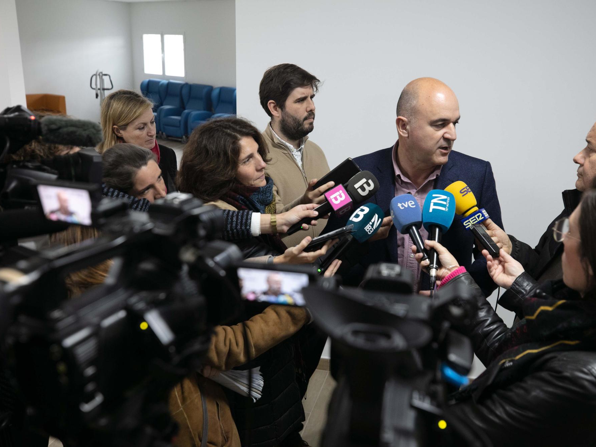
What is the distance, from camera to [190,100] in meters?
10.6

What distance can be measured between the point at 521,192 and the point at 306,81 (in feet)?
4.14

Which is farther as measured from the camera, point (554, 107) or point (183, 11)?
point (183, 11)

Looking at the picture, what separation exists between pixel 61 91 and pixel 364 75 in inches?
400

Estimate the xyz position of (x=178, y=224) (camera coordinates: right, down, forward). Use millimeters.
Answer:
(-160, 1, 674)

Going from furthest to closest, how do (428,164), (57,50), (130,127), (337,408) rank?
1. (57,50)
2. (130,127)
3. (428,164)
4. (337,408)

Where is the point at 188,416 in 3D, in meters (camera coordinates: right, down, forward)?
(-0.28, 0.50, 1.29)

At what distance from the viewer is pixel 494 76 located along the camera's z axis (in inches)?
97.9

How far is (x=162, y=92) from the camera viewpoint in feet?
36.4

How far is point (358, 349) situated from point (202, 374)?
38.8 inches

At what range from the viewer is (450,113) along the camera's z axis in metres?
1.87

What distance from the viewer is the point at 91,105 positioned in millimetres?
11622

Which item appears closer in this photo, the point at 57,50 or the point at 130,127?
the point at 130,127

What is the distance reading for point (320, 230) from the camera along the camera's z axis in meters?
2.37

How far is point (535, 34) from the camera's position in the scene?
94.2 inches

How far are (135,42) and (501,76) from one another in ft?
37.3

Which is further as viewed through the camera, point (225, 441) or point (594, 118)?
point (594, 118)

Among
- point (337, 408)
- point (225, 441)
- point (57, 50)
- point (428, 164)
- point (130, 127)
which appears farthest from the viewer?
point (57, 50)

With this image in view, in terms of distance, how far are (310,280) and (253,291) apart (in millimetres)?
97

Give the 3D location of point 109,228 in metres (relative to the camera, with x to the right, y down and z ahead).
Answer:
(-0.24, 0.01, 0.64)

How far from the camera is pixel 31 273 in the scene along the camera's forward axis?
0.51 m

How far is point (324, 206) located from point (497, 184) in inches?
52.0

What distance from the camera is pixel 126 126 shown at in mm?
2328
